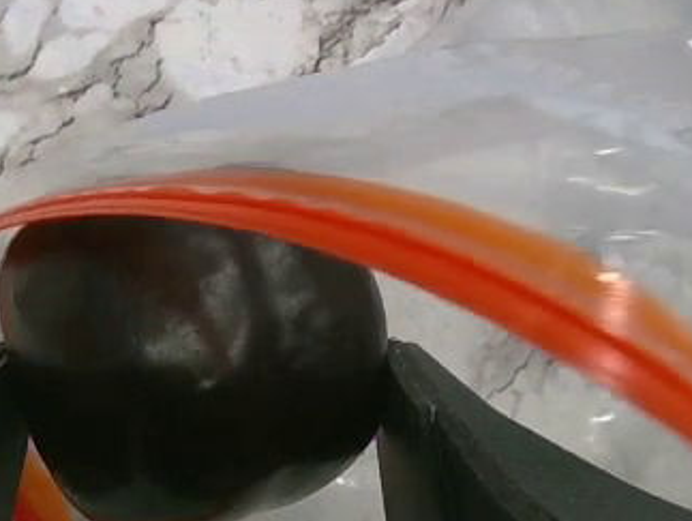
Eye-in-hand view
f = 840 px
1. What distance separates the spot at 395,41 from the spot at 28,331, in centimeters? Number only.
22.1
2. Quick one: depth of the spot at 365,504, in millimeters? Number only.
223
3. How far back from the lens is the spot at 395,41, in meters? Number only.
0.311
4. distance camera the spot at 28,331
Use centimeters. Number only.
11.9
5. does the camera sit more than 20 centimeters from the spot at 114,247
No
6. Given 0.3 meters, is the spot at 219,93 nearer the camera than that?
Yes
